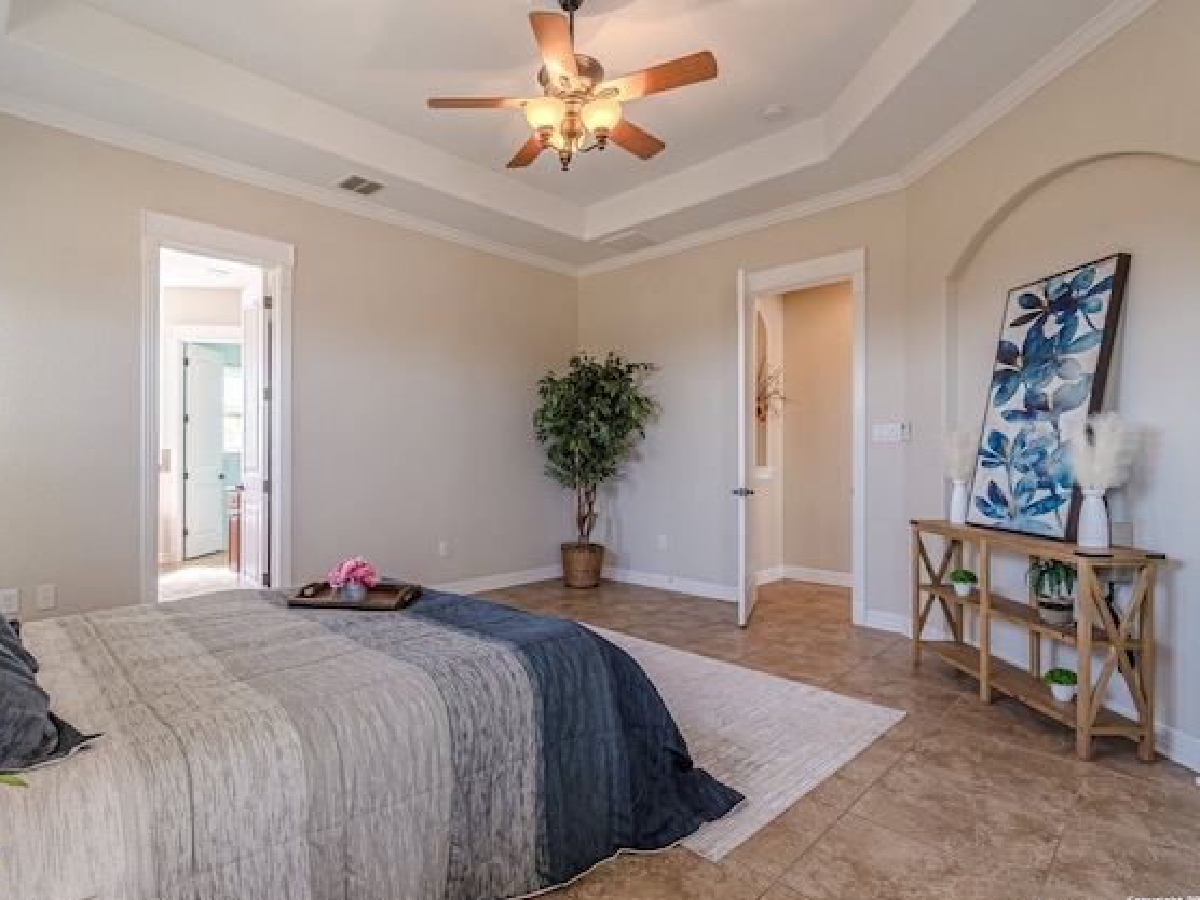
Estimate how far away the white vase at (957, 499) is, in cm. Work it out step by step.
Edge pixels: (959, 480), (957, 524)
Real size ≈ 23.1 cm
Size in pixels = sqrt((959 - 957)^2 + (524 - 480)^2) = 44 px
Focal length ≈ 640 px
Distance = focal length * real size / size in pixels = 640 * 23.1 / 44 = 336.0 cm
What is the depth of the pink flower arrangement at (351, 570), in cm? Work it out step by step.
Edge pixels: (328, 577), (379, 578)
Real size ≈ 18.3 cm
Size in pixels = sqrt((379 - 328)^2 + (578 - 577)^2) = 51 px
Distance = focal length * real size / size in pixels = 640 * 18.3 / 51 = 229.6 cm
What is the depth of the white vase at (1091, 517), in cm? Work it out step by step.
Edge pixels: (1093, 489), (1093, 552)
Real size ≈ 23.7 cm
Size in pixels = 552 - 489 = 63 px
Distance = focal length * real size / size in pixels = 640 * 23.7 / 63 = 240.8 cm
